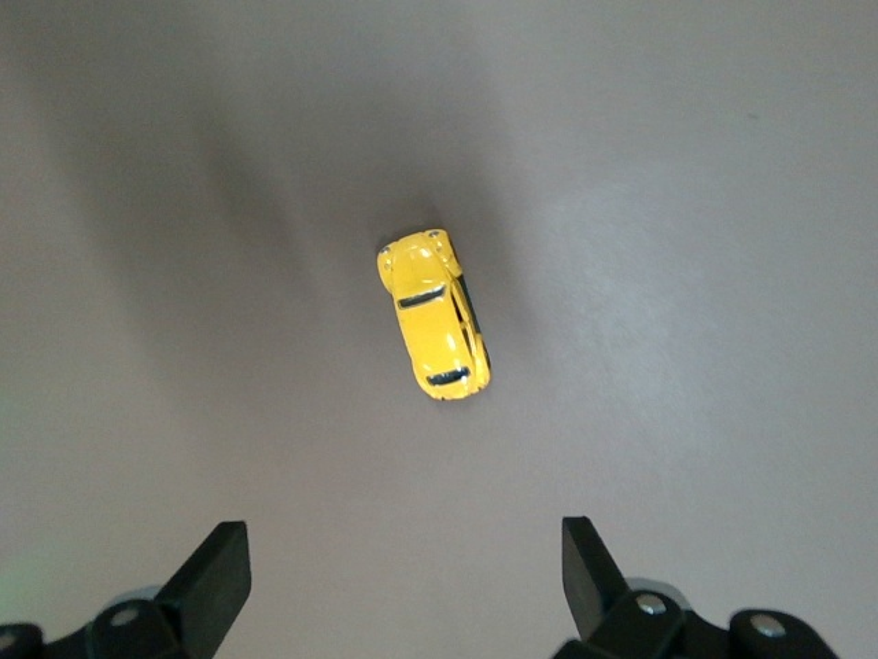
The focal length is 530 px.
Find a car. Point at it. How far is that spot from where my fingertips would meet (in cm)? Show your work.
Where the fingertips would meet: at (407, 525), depth ≈ 16.4 cm
Car: at (436, 313), depth ≈ 29.7 cm
Ahead = object depth − fingertip depth = 29.7 − 16.4 = 13.3 cm
Right of the fingertips ≈ 0.8 cm
Down from the fingertips ≈ -7.0 cm
Straight-line distance = √(ahead² + right² + down²) = √(13.3² + 0.8² + (-7.0)²) = 15.1 cm
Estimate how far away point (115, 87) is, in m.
0.342
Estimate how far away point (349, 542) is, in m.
0.374
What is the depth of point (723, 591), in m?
0.337
